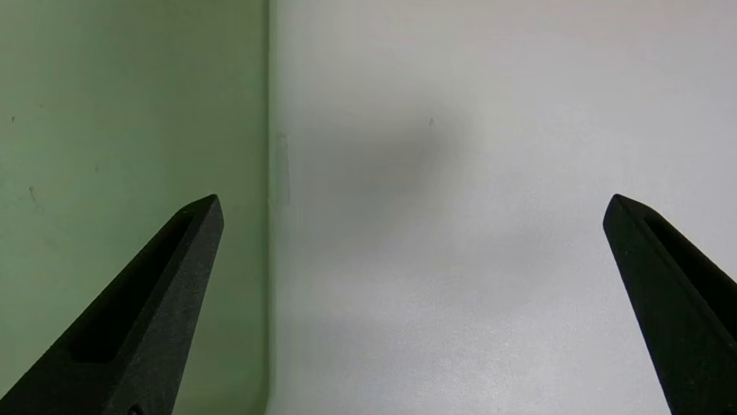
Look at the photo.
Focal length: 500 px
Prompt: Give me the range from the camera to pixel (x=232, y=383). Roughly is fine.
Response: Close to 22 centimetres.

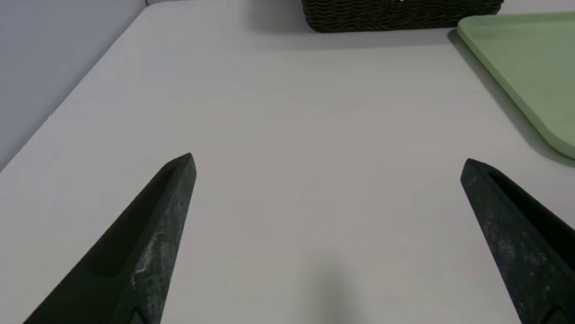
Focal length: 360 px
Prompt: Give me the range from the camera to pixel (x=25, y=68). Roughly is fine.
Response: Close to 32 centimetres.

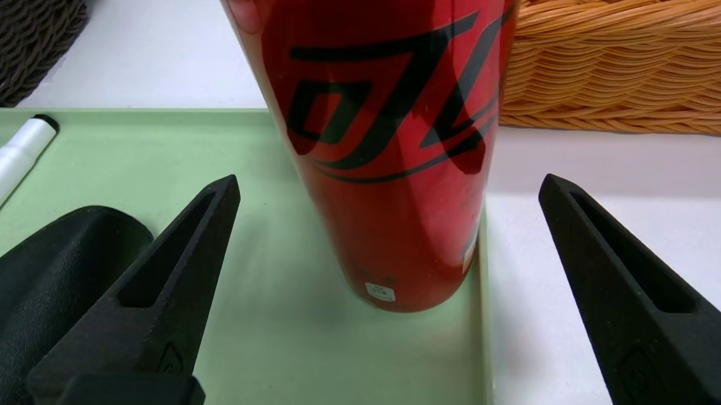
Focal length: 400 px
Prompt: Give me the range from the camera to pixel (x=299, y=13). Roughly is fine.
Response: Close to 6 centimetres.

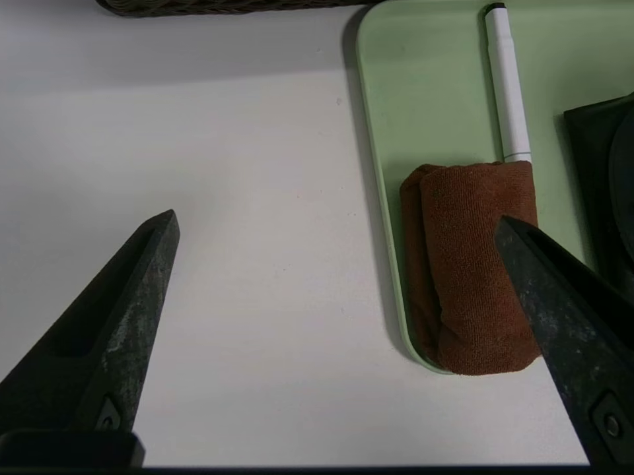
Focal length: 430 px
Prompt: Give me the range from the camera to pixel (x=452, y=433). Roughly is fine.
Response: Close to 30 centimetres.

